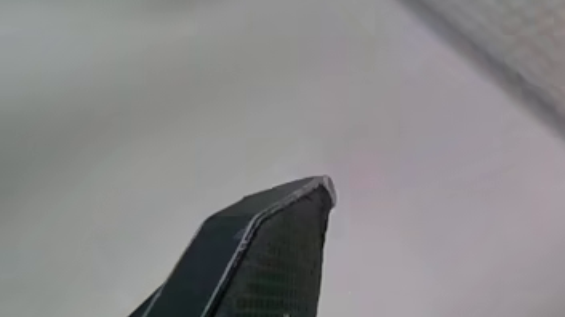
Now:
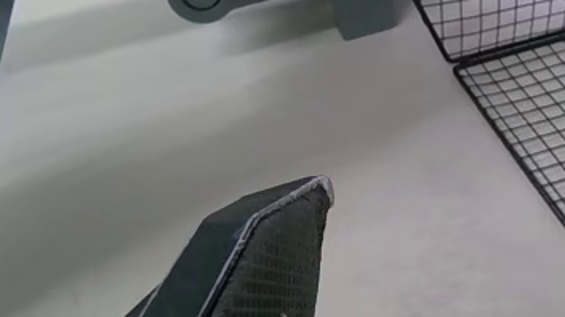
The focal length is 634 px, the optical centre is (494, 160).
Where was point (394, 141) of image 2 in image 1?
[301, 22]
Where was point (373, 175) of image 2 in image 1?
[285, 52]
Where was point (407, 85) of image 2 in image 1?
out of view
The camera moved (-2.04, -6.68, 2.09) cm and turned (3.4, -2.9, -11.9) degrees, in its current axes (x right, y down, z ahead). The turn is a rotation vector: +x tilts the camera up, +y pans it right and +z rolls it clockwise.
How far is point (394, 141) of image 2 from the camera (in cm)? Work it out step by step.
In image 1: (301, 22)
Lens distortion: small
Corrected for the turn = (301, 22) rotated by (-3.4, 2.9, 11.9) degrees = (365, 30)
Parallax in y = 30 − 141 = -111 px
Pixels from centre = 30 − 160 = -130 px
Depth = (focal length × move down − pixels from centre × move ahead) / parallax = (634 × (-6.68) − (-130) × 2.09) / (-111) = (-4235.12 − (-271.7)) / (-111) = -3963.42 / (-111) = 35.7 cm
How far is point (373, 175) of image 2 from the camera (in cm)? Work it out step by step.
In image 1: (285, 52)
Lens distortion: small
Corrected for the turn = (285, 52) rotated by (-3.4, 2.9, 11.9) degrees = (344, 55)
Parallax in y = 55 − 175 = -120 px
Pixels from centre = 55 − 160 = -105 px
Depth = (focal length × move down − pixels from centre × move ahead) / parallax = (634 × (-6.68) − (-105) × 2.09) / (-120) = (-4235.12 − (-219.45)) / (-120) = -4015.67 / (-120) = 33.5 cm
